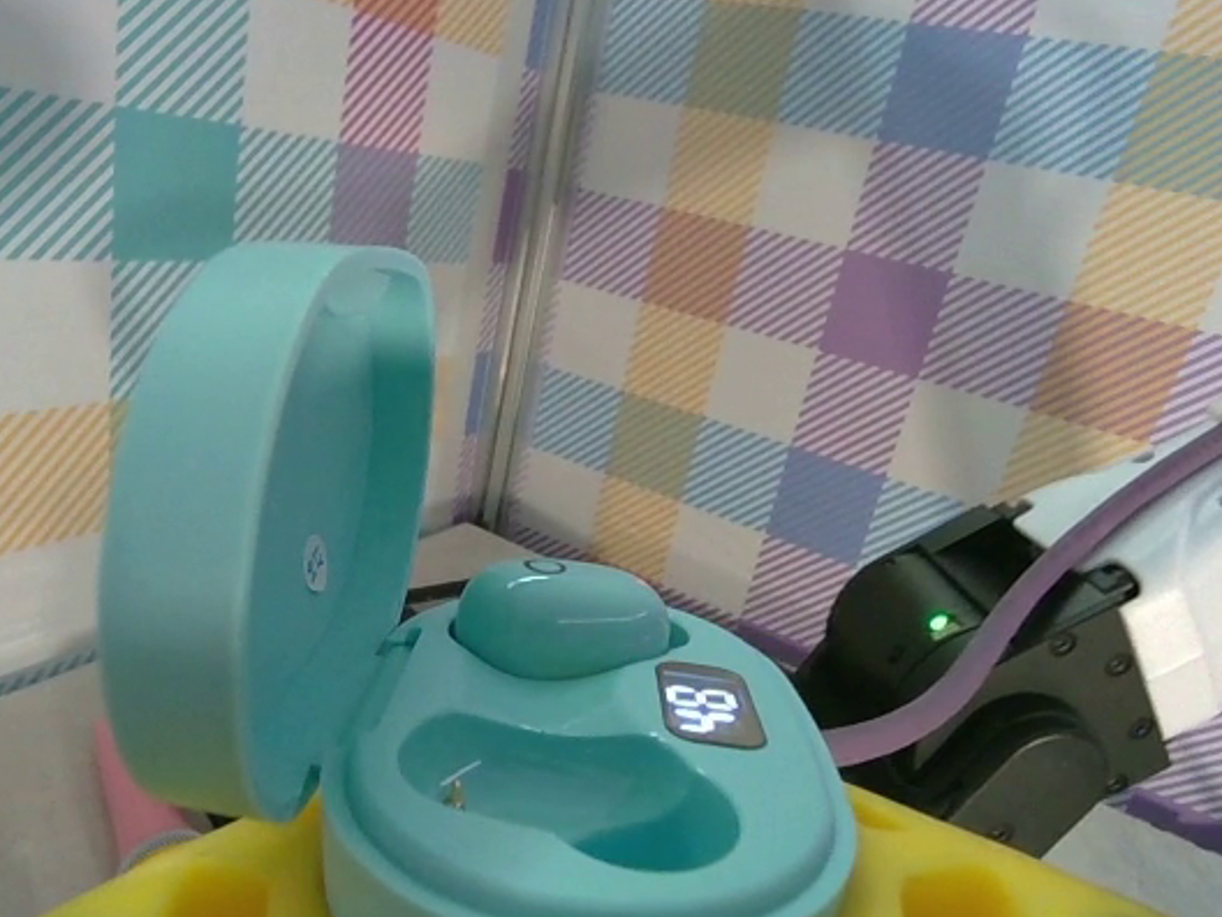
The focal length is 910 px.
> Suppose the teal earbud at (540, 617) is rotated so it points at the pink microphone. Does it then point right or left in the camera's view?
left
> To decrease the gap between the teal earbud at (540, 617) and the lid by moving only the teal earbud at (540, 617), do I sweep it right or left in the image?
left
